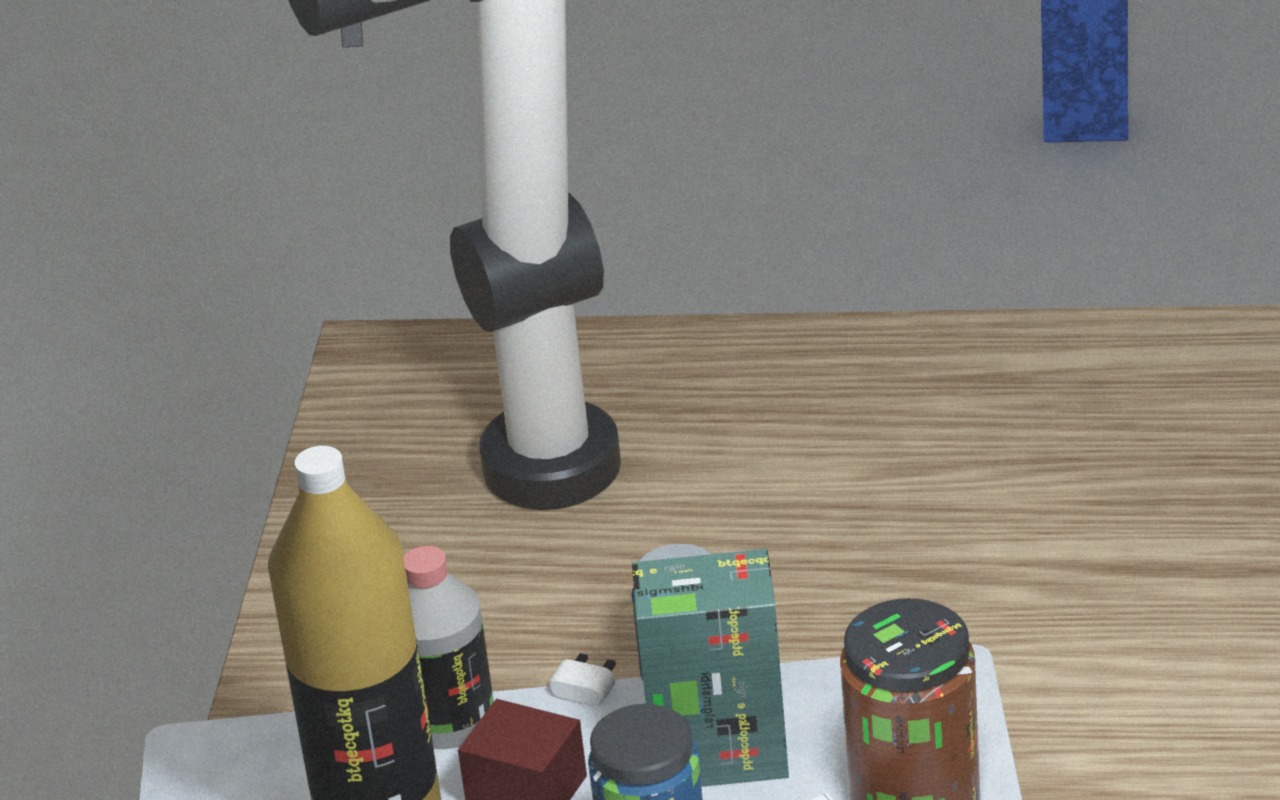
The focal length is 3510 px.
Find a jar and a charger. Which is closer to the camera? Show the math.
Jar: pixel (644, 756), depth ≈ 226.1 cm
Charger: pixel (583, 680), depth ≈ 249.7 cm
Compare the depths: 226.1 < 249.7
Closer to the camera: jar
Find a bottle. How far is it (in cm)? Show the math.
Pixel: (350, 643)
Opposite edges: (281, 638), (412, 617)
Span in pixels = sqrt((412 - 281)^2 + (638 - 617)^2) = 133 px
Real span ≈ 8.7 cm
Distance from the camera = focal length * real span / span in pixels = 3510 * 8.7 / 133 = 229.6 cm
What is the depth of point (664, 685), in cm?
236.9
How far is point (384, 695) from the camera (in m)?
2.310
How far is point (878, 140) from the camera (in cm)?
468.5
